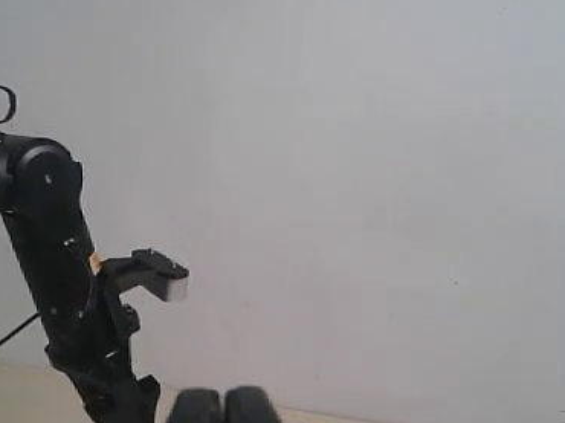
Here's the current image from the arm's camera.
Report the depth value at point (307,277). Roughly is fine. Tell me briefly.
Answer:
The distance between the lens and point (307,277) is 825 mm.
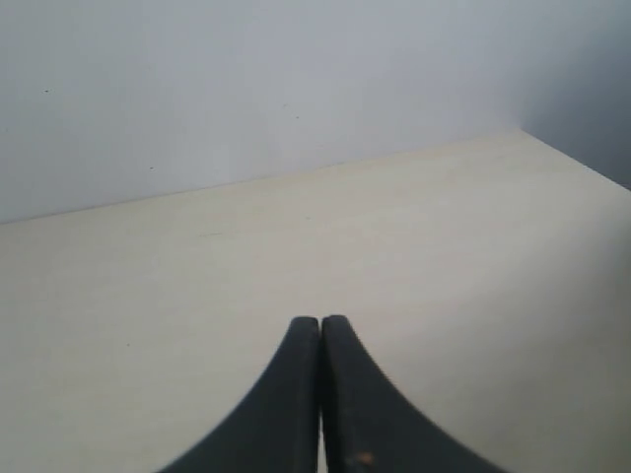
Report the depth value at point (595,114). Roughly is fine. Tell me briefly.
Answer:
The distance between the lens and point (595,114) is 736 mm.
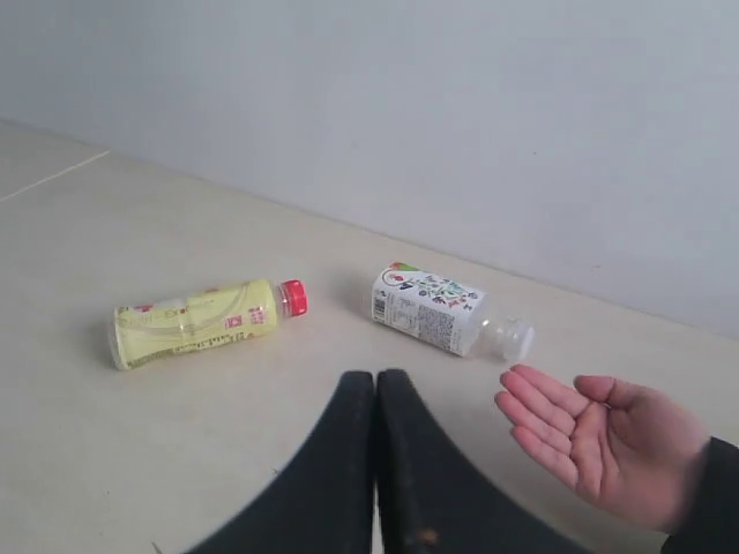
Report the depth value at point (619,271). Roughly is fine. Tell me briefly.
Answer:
The distance between the lens and point (619,271) is 660 mm.
